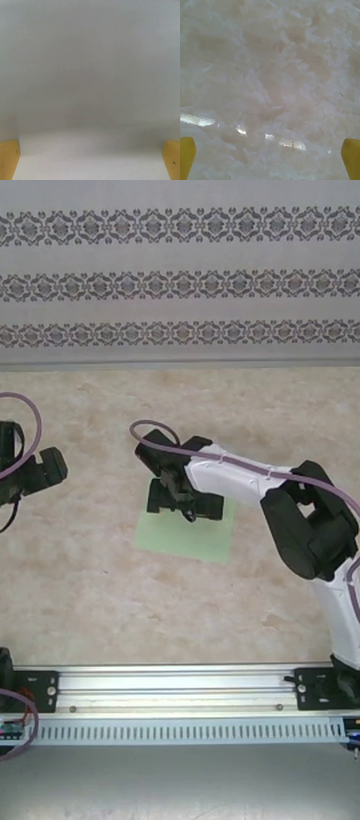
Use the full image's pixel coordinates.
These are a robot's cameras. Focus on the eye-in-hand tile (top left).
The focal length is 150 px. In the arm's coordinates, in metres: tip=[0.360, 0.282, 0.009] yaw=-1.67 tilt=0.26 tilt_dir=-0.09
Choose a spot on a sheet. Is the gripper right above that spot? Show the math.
Sheet: pixel (90, 75)
Going straight down, the gripper lands at: (91, 145)
Error right in the picture ~ -0.001 m
Error up in the picture ~ 0.046 m
Picture right, in the arm's axes = (cos(yaw), sin(yaw)) = (cos(-1.67), sin(-1.67)) = (-0.099, -0.995)
Picture up, in the arm's axes = (-sin(yaw), cos(yaw)) = (0.995, -0.099)
Move = error right * picture right + error up * picture up = -0.001 * (-0.099, -0.995) + 0.046 * (0.995, -0.099) = (0.046, -0.004) m
Target = tip + move = (0.360, 0.282) + (0.046, -0.004) = (0.406, 0.278) m
Length of the move = sqrt(0.046**2 + (-0.004)**2) = 0.046 m
Lined up (within 0.02 m)? 0.046 >= 0.02, so no
